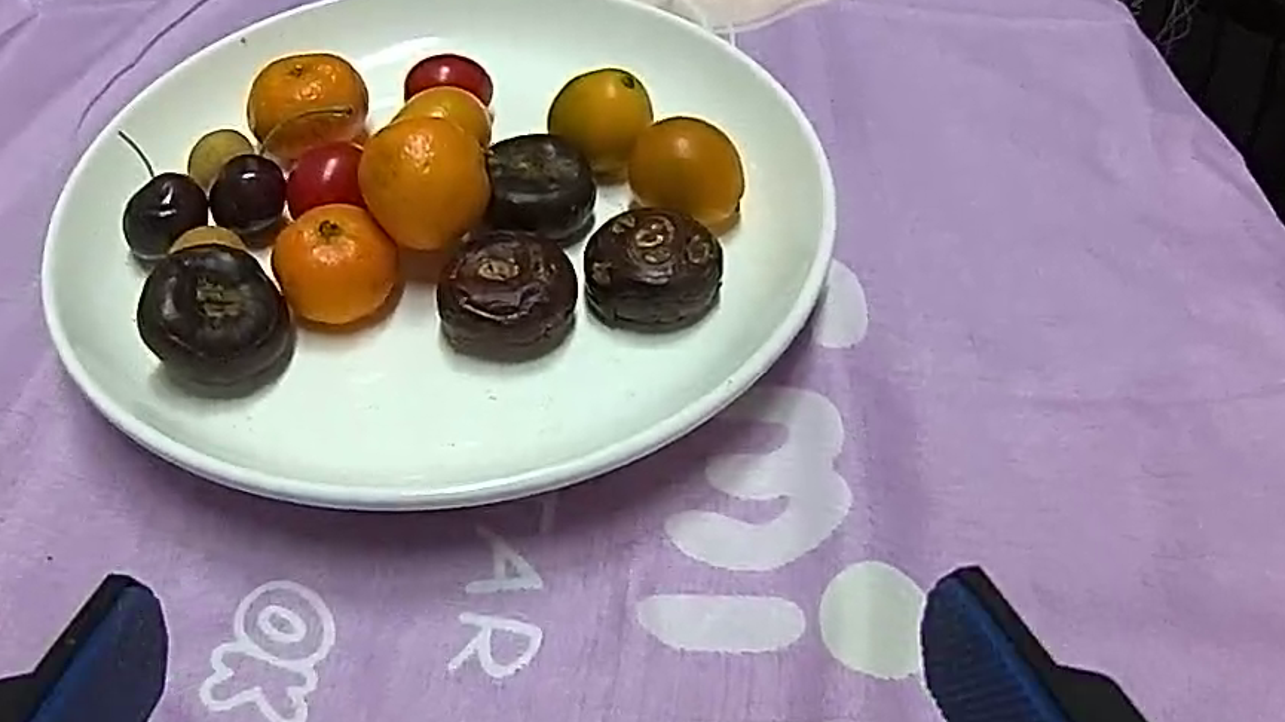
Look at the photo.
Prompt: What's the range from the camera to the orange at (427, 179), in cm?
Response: The orange at (427, 179) sits about 26.7 centimeters away.

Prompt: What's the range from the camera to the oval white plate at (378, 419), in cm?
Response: The oval white plate at (378, 419) sits about 25.0 centimeters away.

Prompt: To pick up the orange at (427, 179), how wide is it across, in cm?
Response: 3.8 centimeters wide.

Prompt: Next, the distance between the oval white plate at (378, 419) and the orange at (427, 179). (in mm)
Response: approx 73 millimeters

